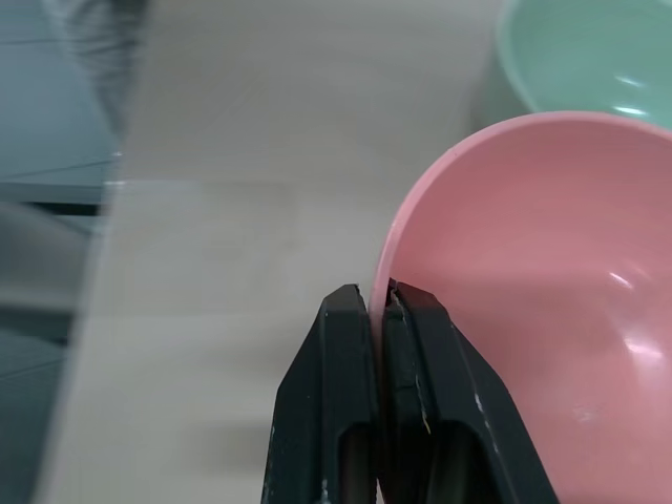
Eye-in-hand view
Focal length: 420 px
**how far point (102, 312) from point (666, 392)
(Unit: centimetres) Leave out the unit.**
19.5

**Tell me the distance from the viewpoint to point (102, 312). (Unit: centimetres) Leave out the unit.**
15.1

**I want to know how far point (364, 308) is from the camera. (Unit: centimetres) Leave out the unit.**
7.9

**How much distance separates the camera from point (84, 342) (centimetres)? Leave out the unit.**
14.5

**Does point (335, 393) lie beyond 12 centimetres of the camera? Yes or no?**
No.

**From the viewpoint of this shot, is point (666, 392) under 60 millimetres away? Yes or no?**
No.

